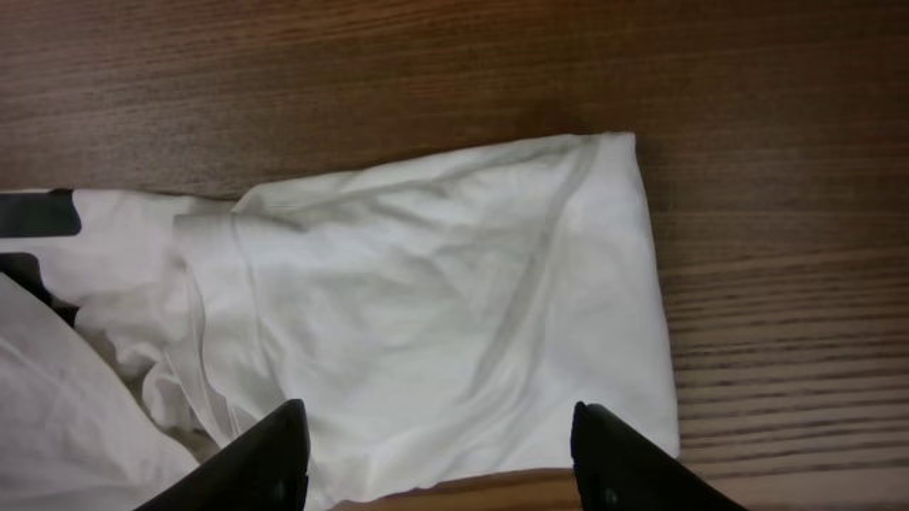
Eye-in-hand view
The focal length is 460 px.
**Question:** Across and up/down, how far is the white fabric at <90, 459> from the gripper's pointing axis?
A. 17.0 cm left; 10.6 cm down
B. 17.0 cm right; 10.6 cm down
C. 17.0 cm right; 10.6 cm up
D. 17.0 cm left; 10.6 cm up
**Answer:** A

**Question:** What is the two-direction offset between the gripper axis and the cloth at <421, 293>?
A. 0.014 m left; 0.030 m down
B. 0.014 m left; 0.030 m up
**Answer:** A

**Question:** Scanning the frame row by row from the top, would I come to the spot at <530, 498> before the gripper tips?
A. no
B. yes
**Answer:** A

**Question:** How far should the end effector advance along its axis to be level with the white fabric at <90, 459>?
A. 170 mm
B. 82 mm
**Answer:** B

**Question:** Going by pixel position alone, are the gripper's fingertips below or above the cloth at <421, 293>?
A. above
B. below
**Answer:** B

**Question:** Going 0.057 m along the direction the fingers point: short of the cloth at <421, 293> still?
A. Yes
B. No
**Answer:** A

